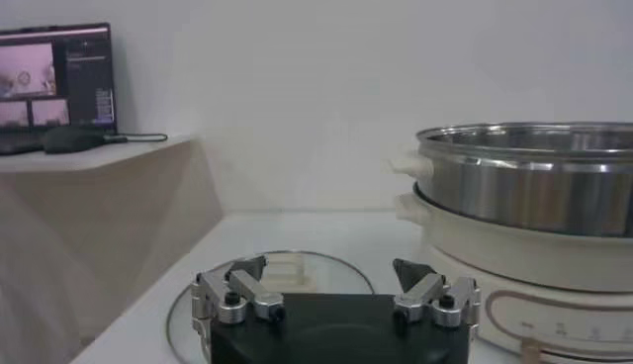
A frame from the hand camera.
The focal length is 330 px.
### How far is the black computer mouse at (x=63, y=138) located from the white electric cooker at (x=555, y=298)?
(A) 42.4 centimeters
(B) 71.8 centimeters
B

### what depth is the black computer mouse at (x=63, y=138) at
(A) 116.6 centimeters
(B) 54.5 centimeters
B

